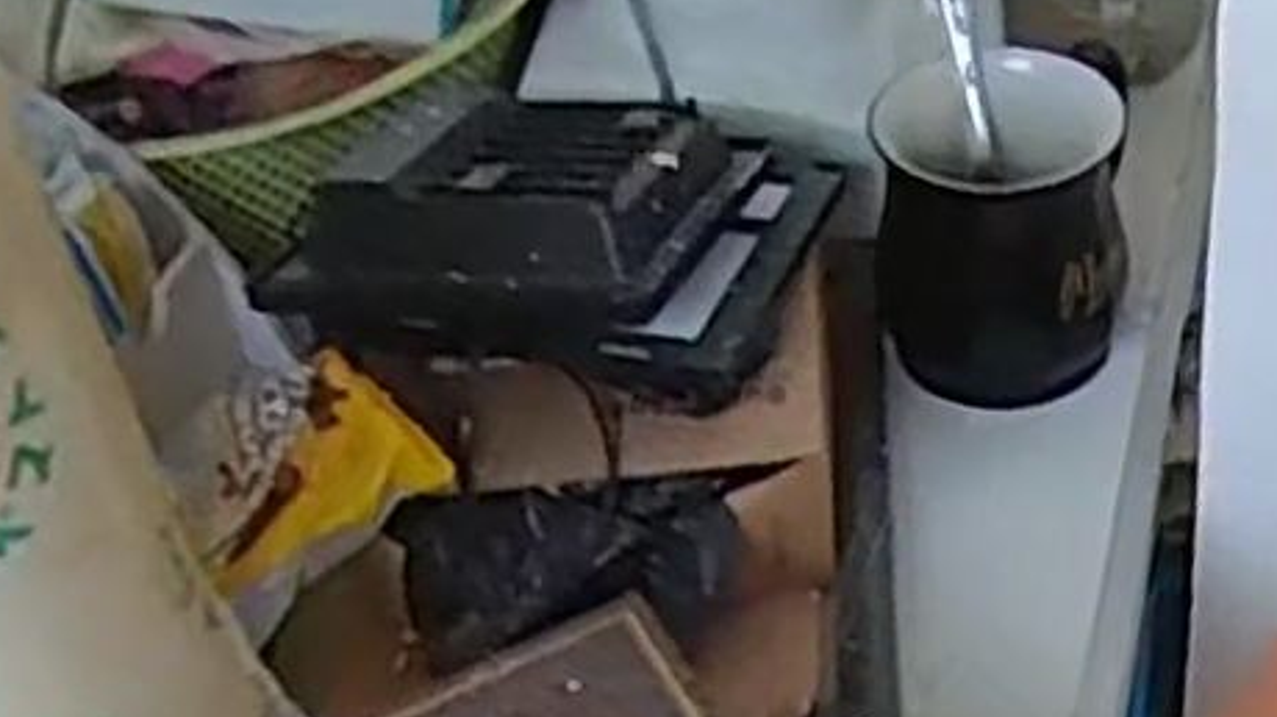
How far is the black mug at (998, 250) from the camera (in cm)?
65.0
